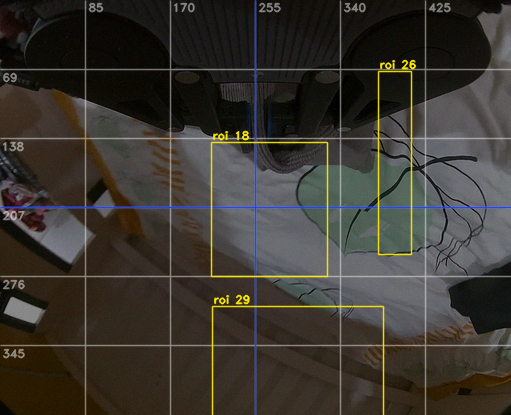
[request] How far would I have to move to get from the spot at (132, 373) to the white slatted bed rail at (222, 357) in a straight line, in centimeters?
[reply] 46.4
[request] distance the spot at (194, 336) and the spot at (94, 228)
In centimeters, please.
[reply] 70.3
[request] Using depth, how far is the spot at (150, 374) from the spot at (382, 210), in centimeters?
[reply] 113.4
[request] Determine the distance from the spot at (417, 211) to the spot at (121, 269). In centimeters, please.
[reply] 127.3
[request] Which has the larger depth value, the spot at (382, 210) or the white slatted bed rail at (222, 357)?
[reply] white slatted bed rail at (222, 357)
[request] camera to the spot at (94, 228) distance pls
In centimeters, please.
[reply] 96.1
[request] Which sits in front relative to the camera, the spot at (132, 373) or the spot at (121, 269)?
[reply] spot at (132, 373)
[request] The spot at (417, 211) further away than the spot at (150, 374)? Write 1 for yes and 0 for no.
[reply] 0
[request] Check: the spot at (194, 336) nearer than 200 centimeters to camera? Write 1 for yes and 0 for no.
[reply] 1
